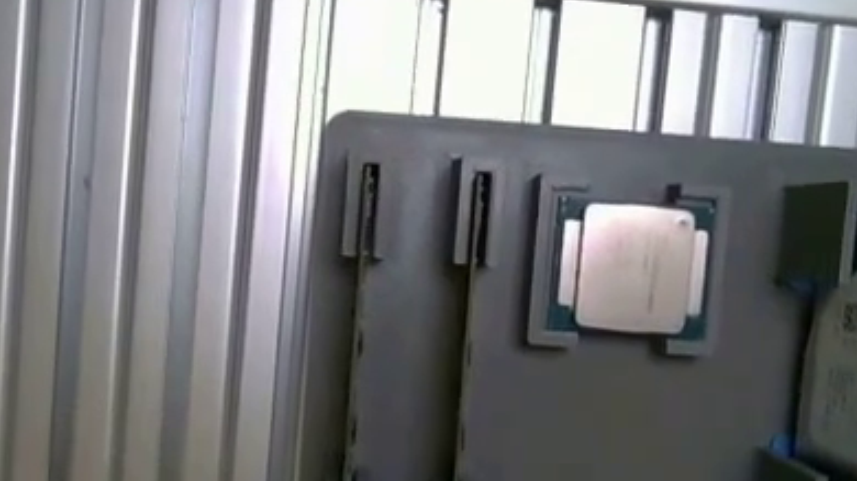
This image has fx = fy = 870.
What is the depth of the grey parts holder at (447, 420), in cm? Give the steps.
Actual size ≈ 17.2 cm
Edges: (305, 391), (790, 425)
Size in the image = √((790 − 305)² + (425 − 391)²) = 486 px
Distance from the camera = focal length × actual size / size in the image = 870 × 17.2 / 486 = 30.8 cm
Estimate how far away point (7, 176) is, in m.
0.305
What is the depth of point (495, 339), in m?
0.301
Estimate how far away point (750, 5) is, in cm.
30.3
